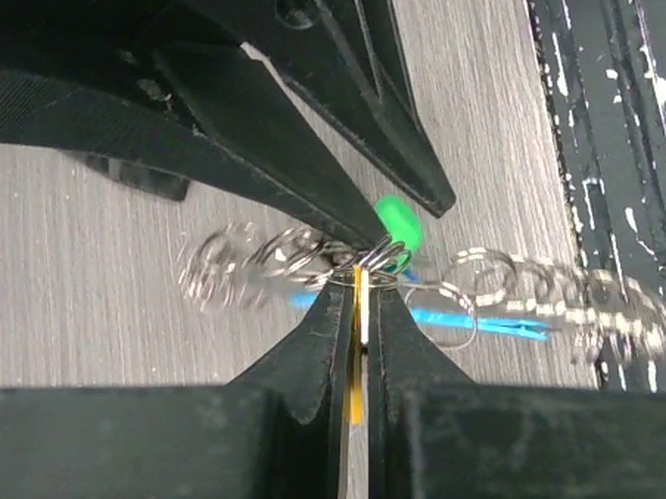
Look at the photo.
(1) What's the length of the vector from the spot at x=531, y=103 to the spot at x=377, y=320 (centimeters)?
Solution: roughly 29 centimeters
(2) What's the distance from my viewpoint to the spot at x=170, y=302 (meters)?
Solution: roughly 0.44 meters
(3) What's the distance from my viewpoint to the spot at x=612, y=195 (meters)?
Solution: roughly 0.33 meters
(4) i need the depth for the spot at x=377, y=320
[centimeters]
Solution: roughly 11 centimeters
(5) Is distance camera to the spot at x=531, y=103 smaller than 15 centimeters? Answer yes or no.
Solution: no
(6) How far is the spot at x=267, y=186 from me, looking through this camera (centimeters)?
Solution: roughly 15 centimeters
